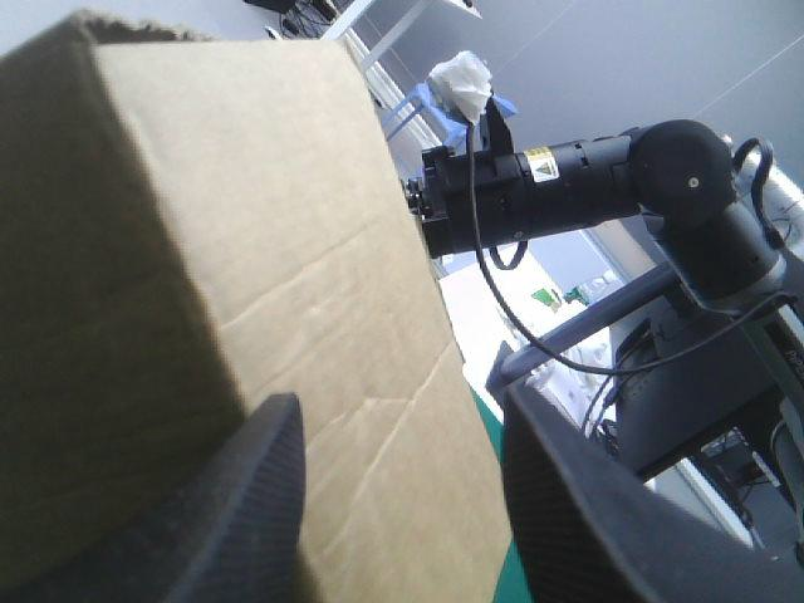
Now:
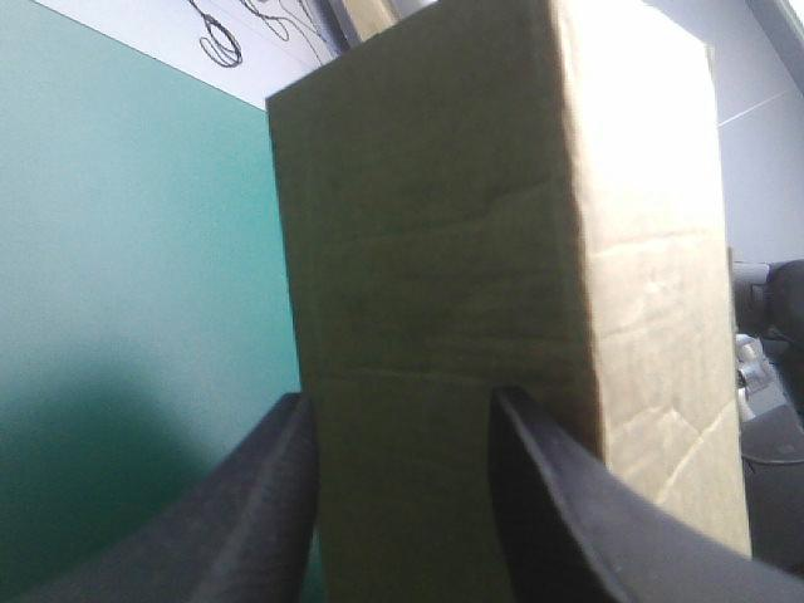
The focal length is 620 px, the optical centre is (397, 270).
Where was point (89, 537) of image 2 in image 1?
out of view
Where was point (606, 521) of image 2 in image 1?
on the gripper
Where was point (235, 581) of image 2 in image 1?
on the gripper
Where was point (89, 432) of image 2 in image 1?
out of view
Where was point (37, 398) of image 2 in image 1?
out of view
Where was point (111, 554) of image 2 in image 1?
on the gripper
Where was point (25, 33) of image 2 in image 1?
out of view
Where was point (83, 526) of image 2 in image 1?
out of view
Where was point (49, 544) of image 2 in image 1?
out of view
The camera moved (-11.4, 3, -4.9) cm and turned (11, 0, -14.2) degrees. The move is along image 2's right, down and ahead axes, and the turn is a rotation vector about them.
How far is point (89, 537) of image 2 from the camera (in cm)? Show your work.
Match in image 1: out of view, so can't triangulate
Depth: about 29.7 cm
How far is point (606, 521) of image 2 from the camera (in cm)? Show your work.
Match in image 1: it moves with the camera, so can't triangulate
Depth: about 7.3 cm
